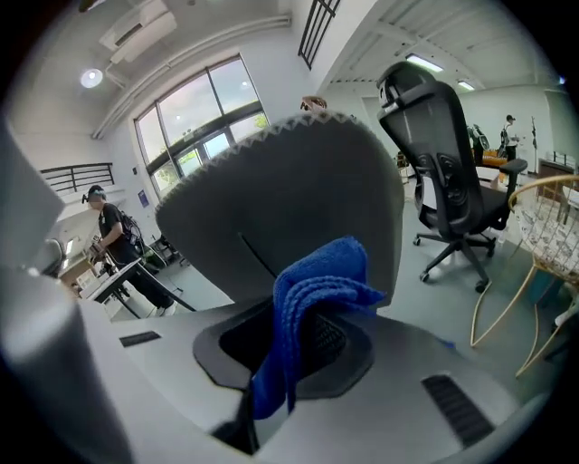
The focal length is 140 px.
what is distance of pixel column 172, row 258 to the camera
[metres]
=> 3.1
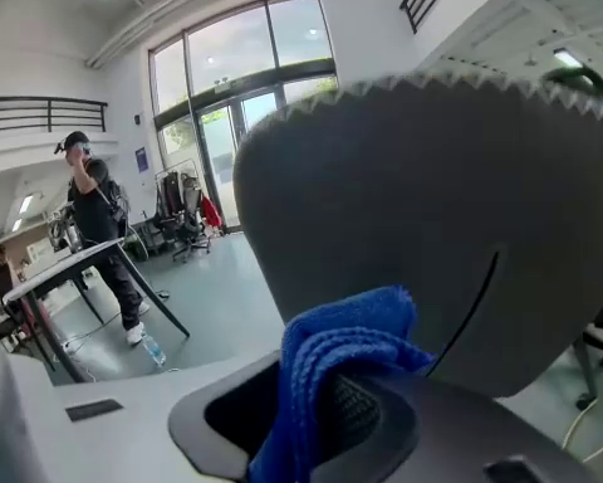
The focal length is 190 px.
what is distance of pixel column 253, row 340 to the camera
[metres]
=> 1.0
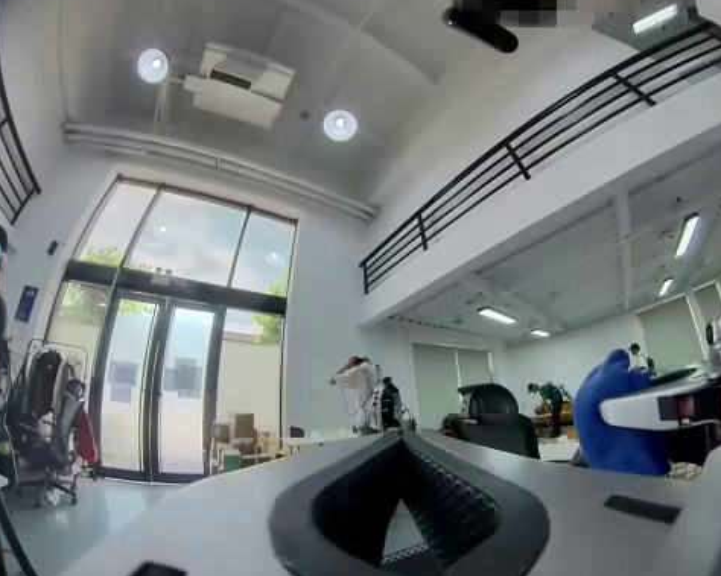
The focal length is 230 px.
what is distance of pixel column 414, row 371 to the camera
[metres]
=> 4.2
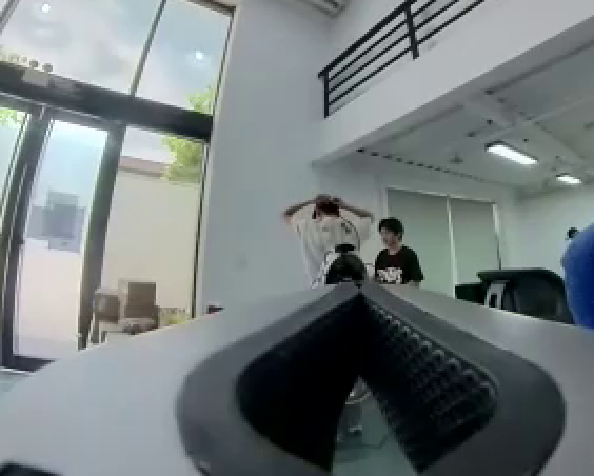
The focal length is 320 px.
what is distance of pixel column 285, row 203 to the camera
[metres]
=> 3.5
